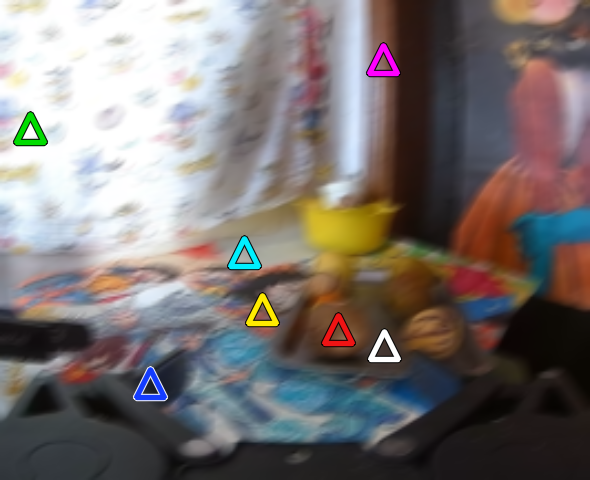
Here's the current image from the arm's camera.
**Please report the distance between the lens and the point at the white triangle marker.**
~31.0 cm.

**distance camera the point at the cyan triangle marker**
~66.1 cm.

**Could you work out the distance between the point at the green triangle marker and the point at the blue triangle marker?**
~48.6 cm.

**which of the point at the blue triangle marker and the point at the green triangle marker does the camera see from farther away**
The point at the green triangle marker.

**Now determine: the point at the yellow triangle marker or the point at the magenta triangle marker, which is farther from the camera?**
The point at the magenta triangle marker.

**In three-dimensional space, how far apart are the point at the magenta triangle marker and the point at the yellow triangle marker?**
~67.1 cm.

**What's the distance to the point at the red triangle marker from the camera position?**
~27.0 cm.

